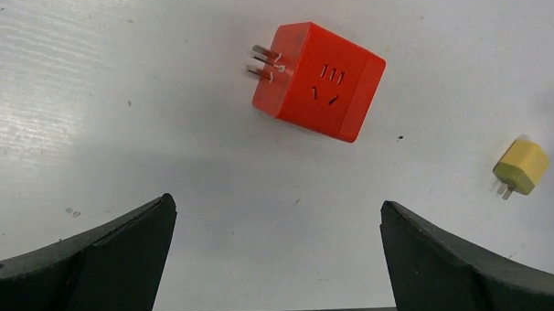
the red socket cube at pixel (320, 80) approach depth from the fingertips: 9.4 cm
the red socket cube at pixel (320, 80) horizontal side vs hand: right
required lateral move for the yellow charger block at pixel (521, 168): right
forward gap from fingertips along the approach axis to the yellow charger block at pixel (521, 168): 14.8 cm
